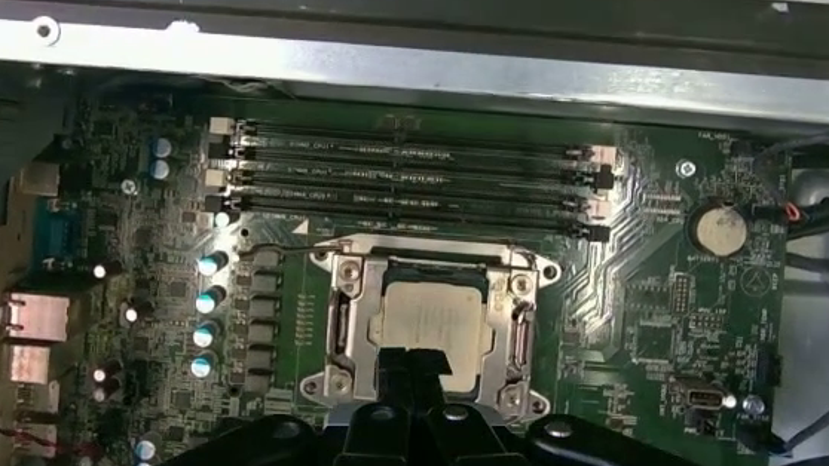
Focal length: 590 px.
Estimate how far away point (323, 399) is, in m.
0.24
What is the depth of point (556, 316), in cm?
24.4
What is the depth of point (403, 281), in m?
0.24
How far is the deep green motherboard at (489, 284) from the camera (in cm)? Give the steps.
True size ~ 28.7 cm
Edges: (67, 295), (780, 278)
Apparent size = sqrt((780 - 67)**2 + (295 - 278)**2) = 713 px
Depth = focal length * true size / apparent size = 590 * 28.7 / 713 = 23.7 cm
